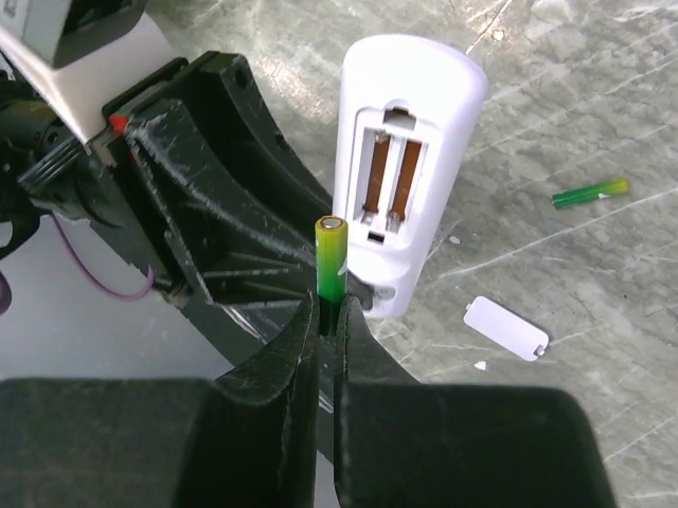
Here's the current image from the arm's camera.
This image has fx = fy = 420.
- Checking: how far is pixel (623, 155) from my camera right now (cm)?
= 26.5
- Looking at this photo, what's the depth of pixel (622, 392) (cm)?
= 30.4
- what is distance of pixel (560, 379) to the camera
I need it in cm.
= 31.7
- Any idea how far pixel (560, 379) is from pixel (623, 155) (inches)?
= 6.7
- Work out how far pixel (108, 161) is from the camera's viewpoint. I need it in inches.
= 5.8
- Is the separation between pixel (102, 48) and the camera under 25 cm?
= Yep.
